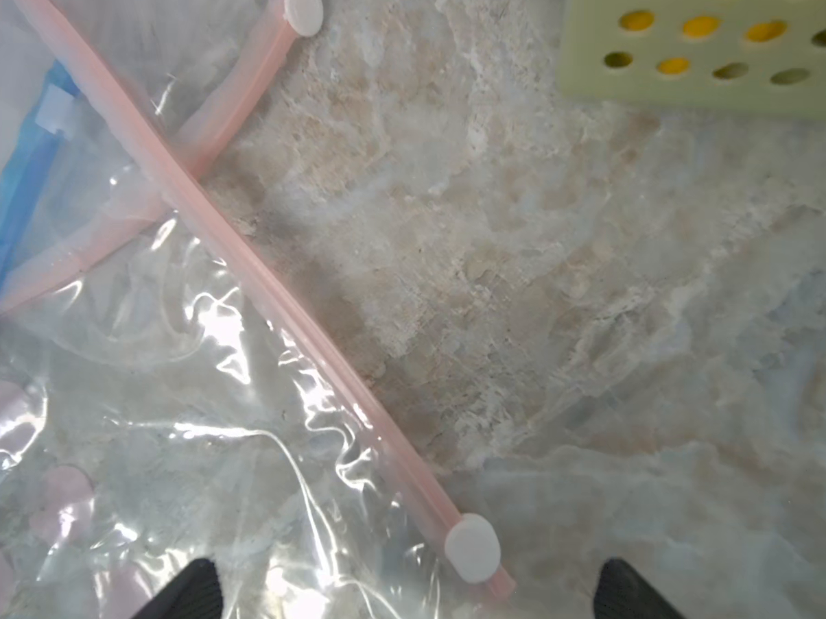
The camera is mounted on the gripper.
[request] Distance of the pink zipper near x=281, y=317 from the gripper fingertips, in cm? A rough figure will do.
[reply] 8cm.
[request] Whether the white slider near x=473, y=547 is to the gripper's right.
[reply] Yep.
[request] What forward advance puts the fingertips level with the white slider near x=473, y=547, in cm? A rough figure will do.
[reply] 3cm.
